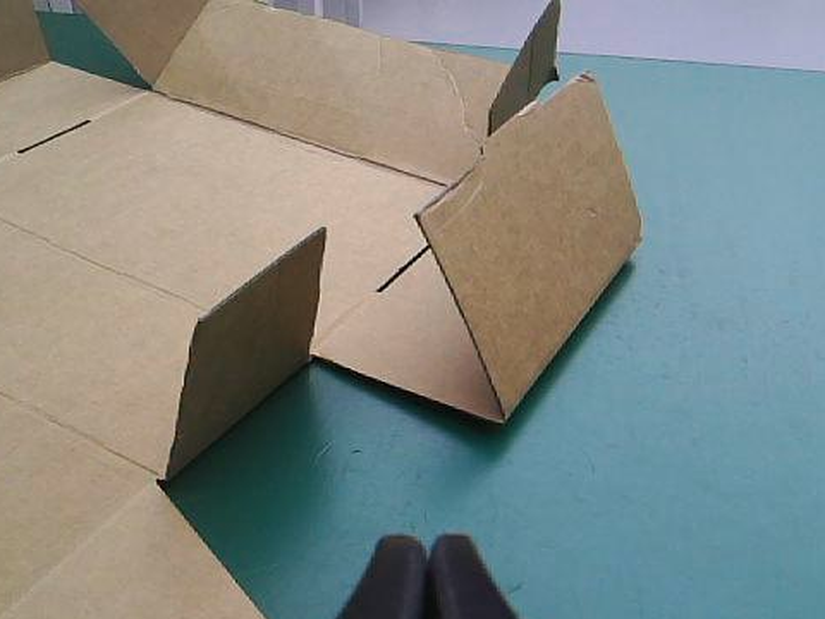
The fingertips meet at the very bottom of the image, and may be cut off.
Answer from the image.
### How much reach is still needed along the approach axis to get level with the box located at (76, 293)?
31.4 centimetres

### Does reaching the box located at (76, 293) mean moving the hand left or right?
Left

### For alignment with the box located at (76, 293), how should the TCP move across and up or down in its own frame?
17.4 centimetres to the left and 4.2 centimetres down

